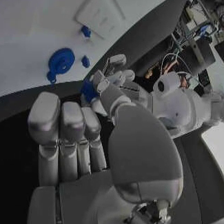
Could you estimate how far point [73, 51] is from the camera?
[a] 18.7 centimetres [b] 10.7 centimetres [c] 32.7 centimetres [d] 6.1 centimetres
a
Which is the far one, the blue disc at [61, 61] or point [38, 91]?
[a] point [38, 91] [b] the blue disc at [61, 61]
a
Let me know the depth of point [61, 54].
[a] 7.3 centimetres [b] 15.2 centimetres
b
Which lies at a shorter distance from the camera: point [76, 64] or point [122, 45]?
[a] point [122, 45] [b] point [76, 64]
b
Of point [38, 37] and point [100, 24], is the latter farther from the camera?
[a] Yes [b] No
a
